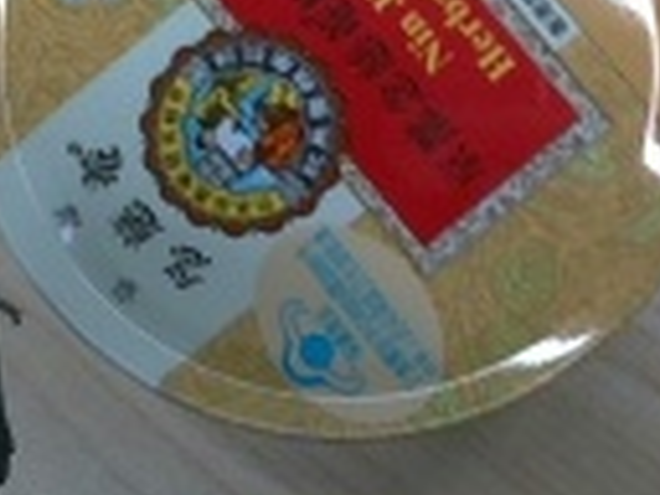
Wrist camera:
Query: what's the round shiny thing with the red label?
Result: a nin jiom herbal tin
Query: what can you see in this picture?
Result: a round gold tin on a pale wood-grain surface, plus something black at the left edge.
Query: Which is the far one, the spot at (399, 440) or the spot at (389, 353)?
Result: the spot at (399, 440)
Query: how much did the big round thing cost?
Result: can't tell from the photo
Query: the spot at (549, 110) further than 2 inches from cam
Answer yes or no.
Result: yes
